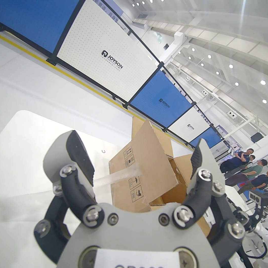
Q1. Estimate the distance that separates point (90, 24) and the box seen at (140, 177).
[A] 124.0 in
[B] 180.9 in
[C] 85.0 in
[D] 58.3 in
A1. C

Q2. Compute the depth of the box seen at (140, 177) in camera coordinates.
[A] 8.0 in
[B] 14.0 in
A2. B

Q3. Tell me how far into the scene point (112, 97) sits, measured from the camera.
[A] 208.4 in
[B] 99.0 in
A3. B

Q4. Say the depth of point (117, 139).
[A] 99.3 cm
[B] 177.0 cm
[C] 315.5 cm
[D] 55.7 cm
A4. B

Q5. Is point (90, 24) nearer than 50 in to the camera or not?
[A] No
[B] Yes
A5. A

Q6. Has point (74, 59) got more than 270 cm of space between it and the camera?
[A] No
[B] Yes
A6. A

